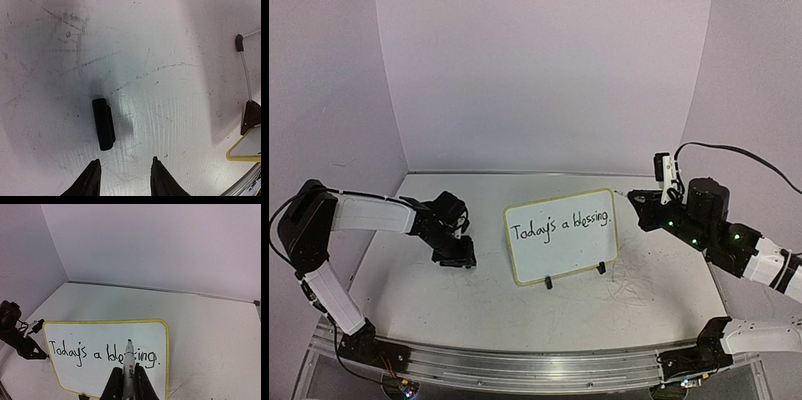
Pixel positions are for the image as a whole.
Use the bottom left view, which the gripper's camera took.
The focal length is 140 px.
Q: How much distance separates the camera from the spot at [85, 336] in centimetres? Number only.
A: 26.9
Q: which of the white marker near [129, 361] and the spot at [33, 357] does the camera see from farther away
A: spot at [33, 357]
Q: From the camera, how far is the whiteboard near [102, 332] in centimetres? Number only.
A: 25.7
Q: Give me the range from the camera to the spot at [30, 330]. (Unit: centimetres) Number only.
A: 37.8
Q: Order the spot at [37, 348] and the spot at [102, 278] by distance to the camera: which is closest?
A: spot at [37, 348]
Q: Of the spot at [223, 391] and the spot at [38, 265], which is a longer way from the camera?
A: spot at [38, 265]
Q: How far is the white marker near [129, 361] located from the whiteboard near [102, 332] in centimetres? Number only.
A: 16.2
